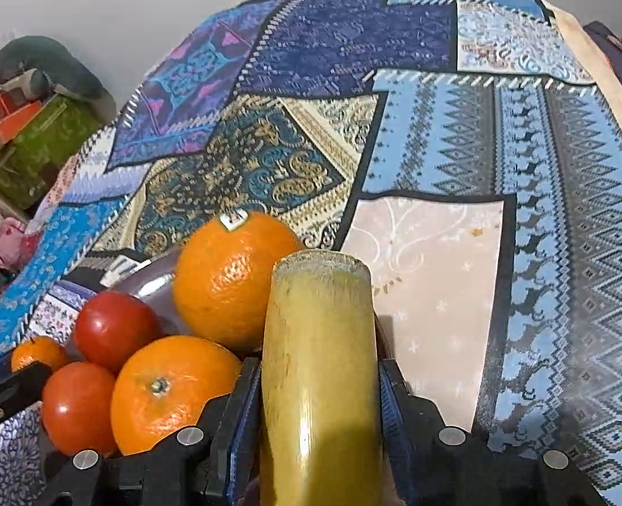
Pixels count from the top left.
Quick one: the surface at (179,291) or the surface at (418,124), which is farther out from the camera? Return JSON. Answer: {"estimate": "surface at (418,124)"}
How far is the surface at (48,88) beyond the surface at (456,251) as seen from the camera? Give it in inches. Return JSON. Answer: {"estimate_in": 36.3}
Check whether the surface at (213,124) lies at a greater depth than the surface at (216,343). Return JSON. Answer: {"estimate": true}
